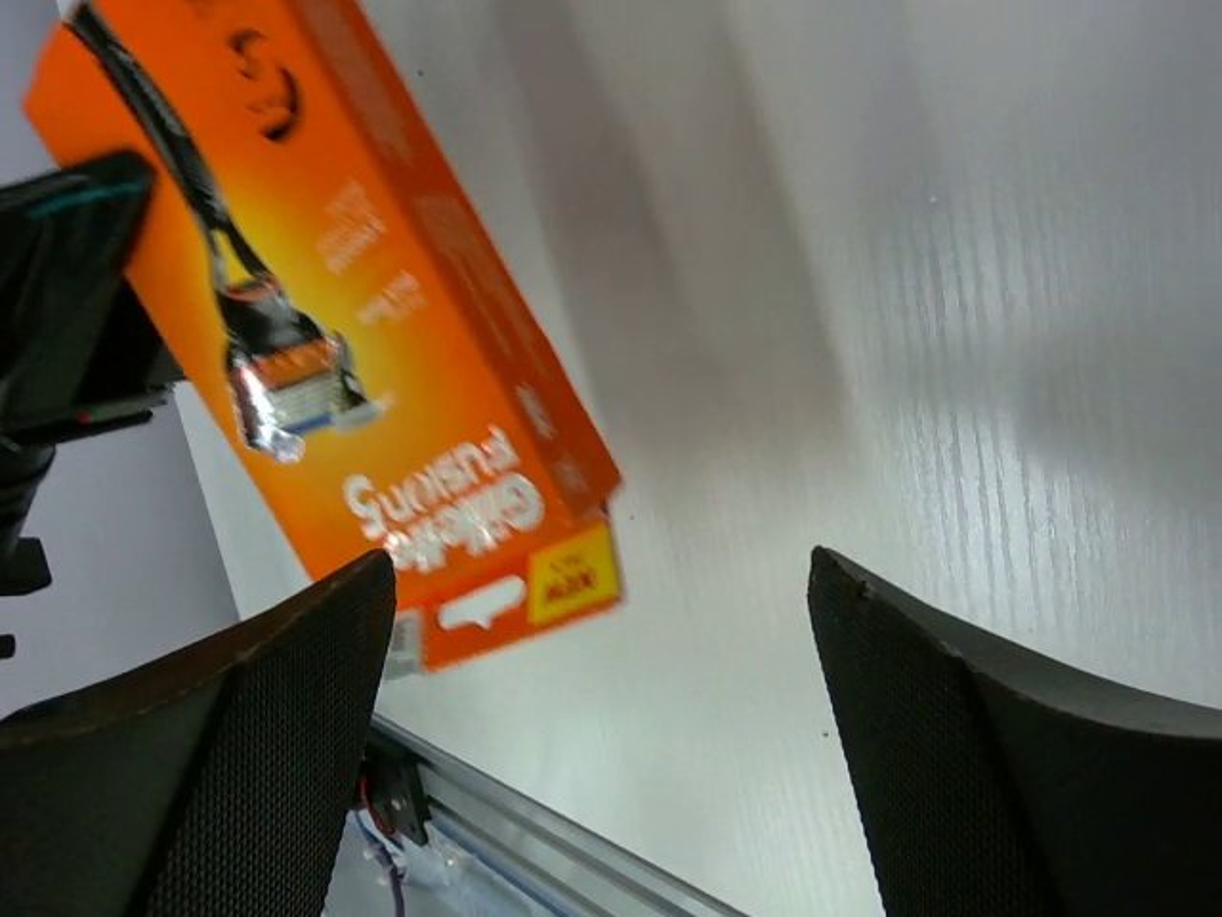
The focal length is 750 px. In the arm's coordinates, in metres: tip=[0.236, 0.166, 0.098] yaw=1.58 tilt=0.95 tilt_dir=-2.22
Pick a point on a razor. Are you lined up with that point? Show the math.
Razor: pixel (291, 371)
Where the gripper would land if lowered straight down: (833, 462)
Error right in the image ≈ -0.097 m
Error up in the image ≈ 0.026 m
Image right, in the arm's axes = (cos(yaw), sin(yaw)) = (cos(1.58), sin(1.58)) = (-0.009, 1.000)
Image up, in the arm's axes = (-sin(yaw), cos(yaw)) = (-1.000, -0.009)
Move = error right × image right + error up × image up = -0.097 × (-0.009, 1.000) + 0.026 × (-1.000, -0.009) = (-0.025, -0.097) m
New position = tip + move = (0.236, 0.166) + (-0.025, -0.097) = (0.211, 0.069) m
Distance to move = √((-0.025)² + (-0.097)²) = 0.100 m
Lined up (within 0.02 m)? 0.100 ≥ 0.02, so no
